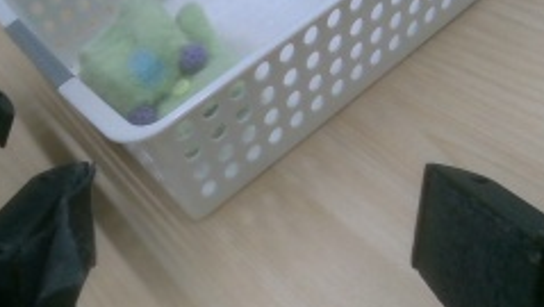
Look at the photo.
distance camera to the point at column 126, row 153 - 30 centimetres.
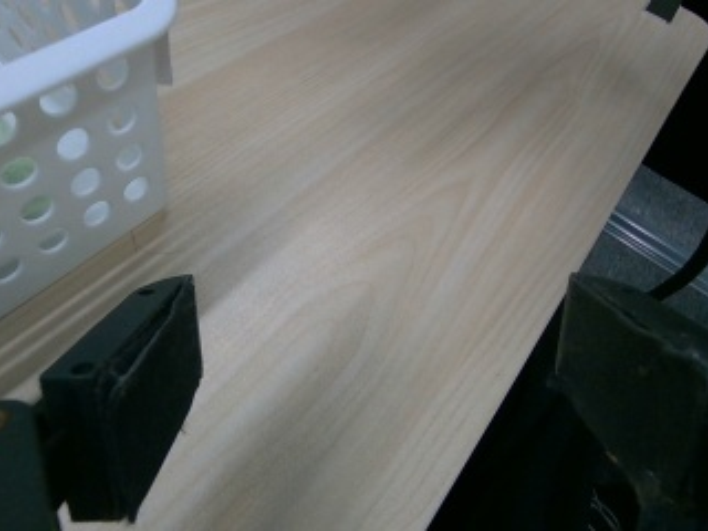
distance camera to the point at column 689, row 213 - 130 centimetres.
